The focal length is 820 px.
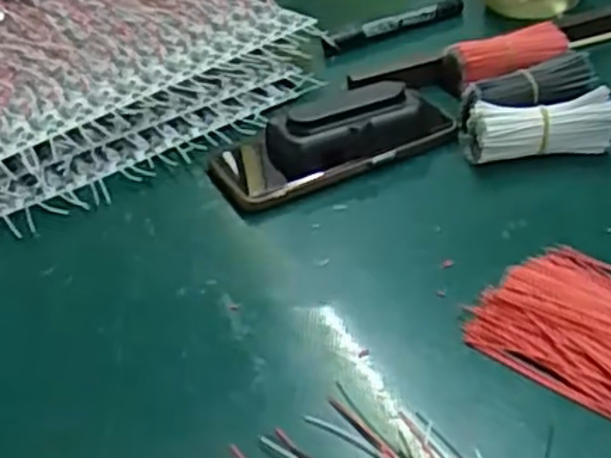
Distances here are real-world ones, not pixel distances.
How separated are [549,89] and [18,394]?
1.254 ft

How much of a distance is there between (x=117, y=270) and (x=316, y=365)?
0.505 ft

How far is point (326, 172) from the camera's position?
535 mm

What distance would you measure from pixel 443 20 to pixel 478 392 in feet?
1.37

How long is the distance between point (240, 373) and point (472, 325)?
11.9 cm

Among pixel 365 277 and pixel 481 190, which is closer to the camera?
pixel 365 277

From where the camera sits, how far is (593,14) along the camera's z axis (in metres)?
0.64

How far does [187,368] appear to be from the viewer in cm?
42.3

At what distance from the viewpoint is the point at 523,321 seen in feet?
1.32

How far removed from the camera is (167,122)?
1.983 ft

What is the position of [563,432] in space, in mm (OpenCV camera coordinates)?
(113, 89, 358)

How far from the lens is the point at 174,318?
1.492ft

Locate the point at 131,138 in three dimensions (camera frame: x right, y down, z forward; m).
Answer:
(-0.125, -0.065, 0.593)

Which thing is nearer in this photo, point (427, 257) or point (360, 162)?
point (427, 257)

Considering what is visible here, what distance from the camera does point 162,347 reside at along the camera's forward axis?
0.44 m

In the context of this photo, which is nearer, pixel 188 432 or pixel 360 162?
pixel 188 432

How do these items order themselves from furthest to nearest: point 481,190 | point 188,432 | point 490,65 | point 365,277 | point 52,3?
point 52,3, point 490,65, point 481,190, point 365,277, point 188,432

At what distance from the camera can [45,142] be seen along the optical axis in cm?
56.5

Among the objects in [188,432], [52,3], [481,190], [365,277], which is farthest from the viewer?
[52,3]

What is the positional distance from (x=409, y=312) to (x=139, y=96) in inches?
11.11

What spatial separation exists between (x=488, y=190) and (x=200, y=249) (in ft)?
0.60

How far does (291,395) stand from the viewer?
1.300 feet

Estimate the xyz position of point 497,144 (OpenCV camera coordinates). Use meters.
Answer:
(0.122, -0.054, 0.521)
